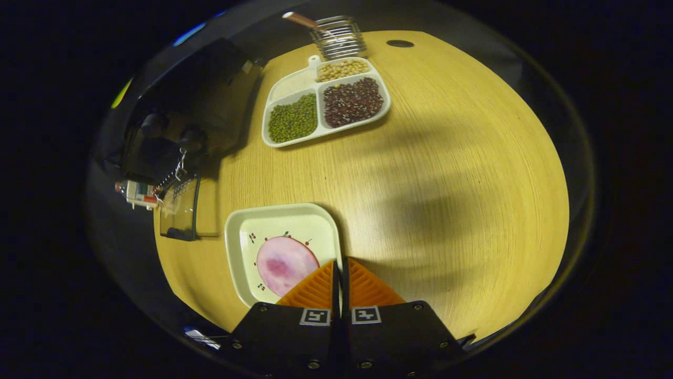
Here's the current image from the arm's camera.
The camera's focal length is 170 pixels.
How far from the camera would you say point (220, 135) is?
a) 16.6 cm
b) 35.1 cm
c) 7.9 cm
a
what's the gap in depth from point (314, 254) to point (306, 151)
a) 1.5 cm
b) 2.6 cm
b
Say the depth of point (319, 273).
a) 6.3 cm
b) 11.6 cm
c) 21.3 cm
b
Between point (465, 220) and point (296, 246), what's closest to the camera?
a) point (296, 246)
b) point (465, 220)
b
